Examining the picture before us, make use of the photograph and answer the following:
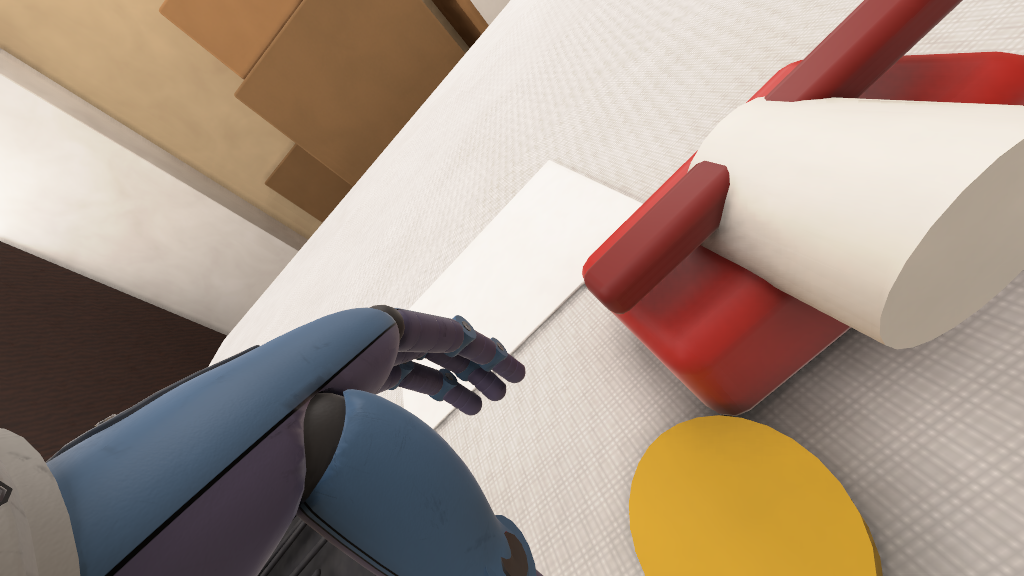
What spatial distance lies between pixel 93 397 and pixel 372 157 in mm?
2474

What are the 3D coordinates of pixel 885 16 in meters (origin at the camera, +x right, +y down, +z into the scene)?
(0.168, -0.122, 0.162)

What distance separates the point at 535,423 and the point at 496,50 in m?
1.723

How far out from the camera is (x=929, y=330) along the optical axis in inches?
5.82

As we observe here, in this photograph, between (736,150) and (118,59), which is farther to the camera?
(118,59)

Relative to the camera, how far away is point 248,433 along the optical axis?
63mm

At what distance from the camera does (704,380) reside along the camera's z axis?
0.198m

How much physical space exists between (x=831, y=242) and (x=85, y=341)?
406.1 cm

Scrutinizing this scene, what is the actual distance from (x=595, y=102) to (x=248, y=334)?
215.2cm

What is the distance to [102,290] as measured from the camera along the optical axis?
9.716ft

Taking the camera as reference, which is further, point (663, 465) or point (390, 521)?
point (663, 465)

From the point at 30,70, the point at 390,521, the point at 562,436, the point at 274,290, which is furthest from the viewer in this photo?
the point at 30,70

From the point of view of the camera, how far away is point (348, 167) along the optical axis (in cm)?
281.6

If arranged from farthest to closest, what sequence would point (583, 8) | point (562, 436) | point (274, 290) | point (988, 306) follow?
point (274, 290) > point (583, 8) > point (562, 436) > point (988, 306)

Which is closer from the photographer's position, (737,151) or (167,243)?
(737,151)

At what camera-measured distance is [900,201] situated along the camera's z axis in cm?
11.8

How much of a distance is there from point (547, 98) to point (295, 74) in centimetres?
246.7

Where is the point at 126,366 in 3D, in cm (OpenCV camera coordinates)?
(-286.9, 58.4, 267.1)

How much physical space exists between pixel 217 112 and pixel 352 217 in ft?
7.727

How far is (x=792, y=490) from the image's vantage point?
0.178 metres

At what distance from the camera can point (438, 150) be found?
4.232ft

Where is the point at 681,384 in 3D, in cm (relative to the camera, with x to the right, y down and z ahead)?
(13.2, 7.5, 27.9)

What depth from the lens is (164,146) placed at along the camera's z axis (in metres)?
2.986
